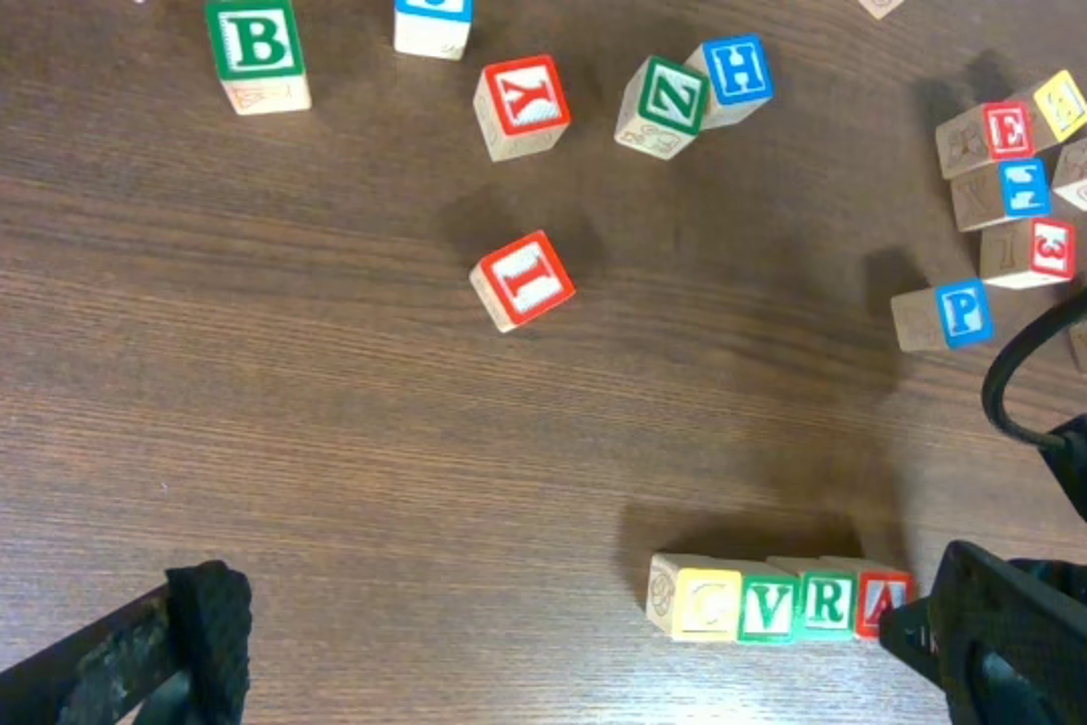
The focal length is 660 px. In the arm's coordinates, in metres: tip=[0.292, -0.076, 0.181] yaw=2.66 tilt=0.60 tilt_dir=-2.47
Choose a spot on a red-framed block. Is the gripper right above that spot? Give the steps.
Red-framed block: pixel (522, 282)
Spot straight below the gripper: (446, 478)
Error right in the picture ~ 0.025 m
Error up in the picture ~ 0.081 m
Picture right, in the arm's axes = (cos(yaw), sin(yaw)) = (cos(2.66), sin(2.66)) = (-0.886, 0.463)
Picture up, in the arm's axes = (-sin(yaw), cos(yaw)) = (-0.463, -0.886)
Move = error right * picture right + error up * picture up = 0.025 * (-0.886, 0.463) + 0.081 * (-0.463, -0.886) = (-0.060, -0.060) m
Target = tip + move = (0.292, -0.076) + (-0.060, -0.060) = (0.232, -0.136) m
Length of the move = sqrt((-0.060)**2 + (-0.060)**2) = 0.085 m
Lined up (within 0.02 m)? 0.085 >= 0.02, so no
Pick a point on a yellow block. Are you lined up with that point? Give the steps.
Yellow block: pixel (1063, 107)
Spot straight below the gripper: (446, 478)
Error right in the picture ~ 0.323 m
Error up in the picture ~ 0.198 m
Picture right, in the arm's axes = (cos(yaw), sin(yaw)) = (cos(2.66), sin(2.66)) = (-0.886, 0.463)
Picture up, in the arm's axes = (-sin(yaw), cos(yaw)) = (-0.463, -0.886)
Move = error right * picture right + error up * picture up = 0.323 * (-0.886, 0.463) + 0.198 * (-0.463, -0.886) = (-0.378, -0.026) m
Target = tip + move = (0.292, -0.076) + (-0.378, -0.026) = (-0.086, -0.102) m
Length of the move = sqrt((-0.378)**2 + (-0.026)**2) = 0.379 m
Lined up (within 0.02 m)? 0.379 >= 0.02, so no
